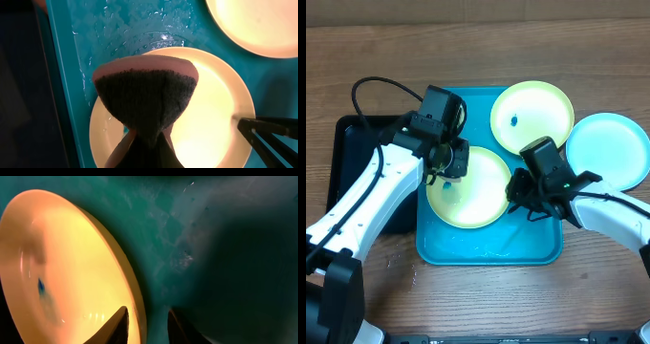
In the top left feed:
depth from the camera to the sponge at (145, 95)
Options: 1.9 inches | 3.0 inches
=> 3.0 inches
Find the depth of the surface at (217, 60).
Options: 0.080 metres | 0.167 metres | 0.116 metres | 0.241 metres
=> 0.167 metres
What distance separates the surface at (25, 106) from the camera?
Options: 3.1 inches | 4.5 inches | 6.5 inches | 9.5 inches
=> 6.5 inches
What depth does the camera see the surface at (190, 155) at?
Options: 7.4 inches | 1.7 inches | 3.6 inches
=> 7.4 inches
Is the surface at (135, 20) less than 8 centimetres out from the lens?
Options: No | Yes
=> No
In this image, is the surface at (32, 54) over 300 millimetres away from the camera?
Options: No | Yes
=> No
